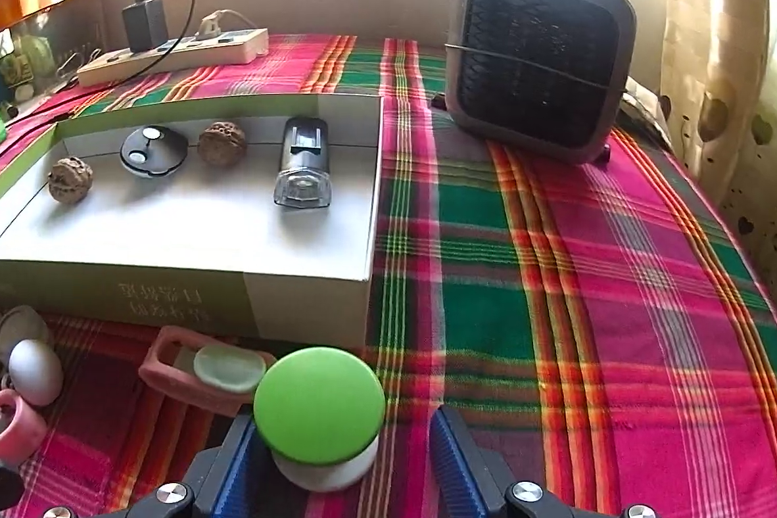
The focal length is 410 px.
What does the black bike light near x=303, y=171 measure across? 2.4 cm
Between the pink case near x=190, y=365 and the black charger near x=144, y=25, what's closest to the camera? the pink case
Of the round black gadget near x=152, y=152 and the black bike light near x=303, y=171, which is a longer way from the camera? the round black gadget
